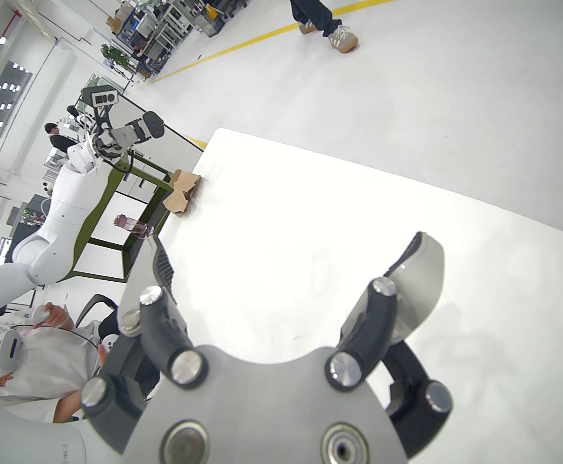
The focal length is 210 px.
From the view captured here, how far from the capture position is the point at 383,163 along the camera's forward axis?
98.7cm

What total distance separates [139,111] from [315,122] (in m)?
1.235

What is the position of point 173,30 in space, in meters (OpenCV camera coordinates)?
(-2.145, -3.935, 4.123)

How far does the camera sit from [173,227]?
28.55 inches

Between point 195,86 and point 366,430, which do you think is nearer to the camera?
point 366,430

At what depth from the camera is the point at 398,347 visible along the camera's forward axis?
0.262 feet

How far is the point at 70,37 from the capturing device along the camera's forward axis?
423.5 centimetres

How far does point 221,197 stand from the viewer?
0.591 meters

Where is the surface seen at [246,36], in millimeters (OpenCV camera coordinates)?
(-400, -2413, 2669)

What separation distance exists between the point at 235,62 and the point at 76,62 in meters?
4.944

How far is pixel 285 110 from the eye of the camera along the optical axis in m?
1.595

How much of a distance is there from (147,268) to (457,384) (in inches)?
12.38

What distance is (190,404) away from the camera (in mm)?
48

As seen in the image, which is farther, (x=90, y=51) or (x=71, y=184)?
(x=90, y=51)

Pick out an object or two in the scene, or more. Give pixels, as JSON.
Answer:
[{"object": "green-framed stand", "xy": [104, 203]}, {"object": "clear bottle", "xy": [131, 225]}]

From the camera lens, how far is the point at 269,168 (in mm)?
499

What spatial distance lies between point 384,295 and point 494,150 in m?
1.064

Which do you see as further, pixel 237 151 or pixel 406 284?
pixel 237 151
